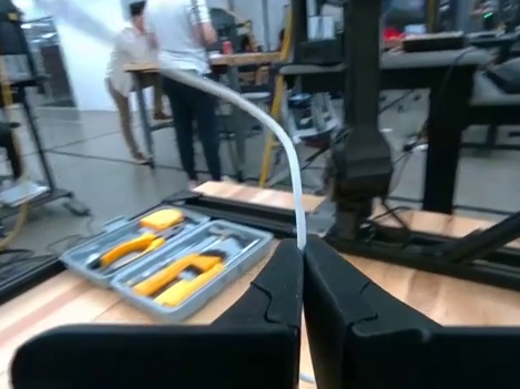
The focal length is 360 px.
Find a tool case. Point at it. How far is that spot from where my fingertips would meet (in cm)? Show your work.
Where the fingertips would meet: at (302, 255), depth ≈ 11.0 cm
Tool case: at (225, 239), depth ≈ 55.3 cm
Forward = object depth - fingertip depth = 55.3 - 11.0 = 44.3 cm
Right of the fingertips ≈ -7.7 cm
Down from the fingertips ≈ 5.3 cm
Total distance = √(forward² + right² + down²) = √(44.3² + (-7.7)² + 5.3²) = 45.3 cm
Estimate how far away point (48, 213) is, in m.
2.635
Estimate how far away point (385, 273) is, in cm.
47.6
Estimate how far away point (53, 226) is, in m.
2.407
